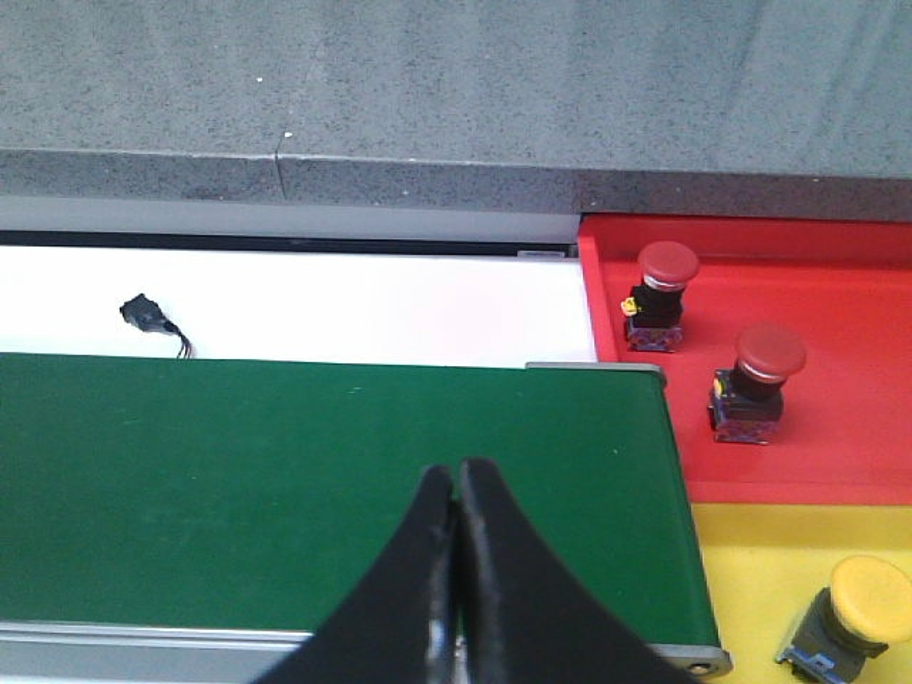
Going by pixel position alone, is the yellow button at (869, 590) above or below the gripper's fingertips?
below
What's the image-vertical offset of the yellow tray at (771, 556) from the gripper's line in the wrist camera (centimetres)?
18 down
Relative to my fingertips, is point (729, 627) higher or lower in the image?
lower
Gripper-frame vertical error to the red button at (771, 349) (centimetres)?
8 down
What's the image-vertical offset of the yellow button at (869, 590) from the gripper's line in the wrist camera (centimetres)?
14 down
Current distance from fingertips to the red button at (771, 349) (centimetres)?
33
